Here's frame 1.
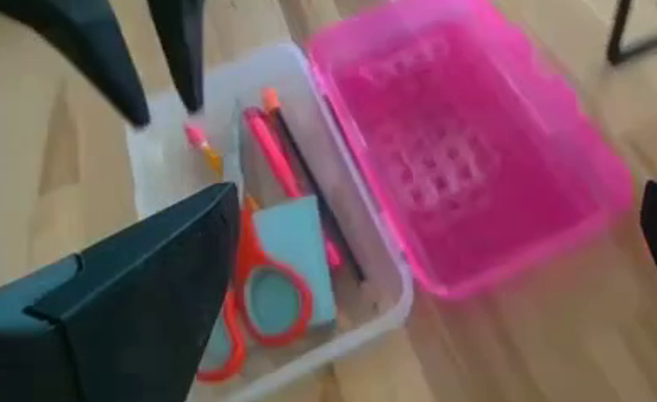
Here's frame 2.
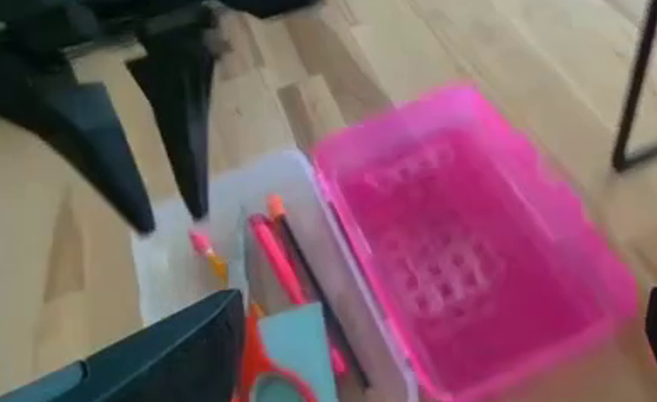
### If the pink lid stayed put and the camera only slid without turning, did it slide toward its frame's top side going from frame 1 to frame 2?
yes

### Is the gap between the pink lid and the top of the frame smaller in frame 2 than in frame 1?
no

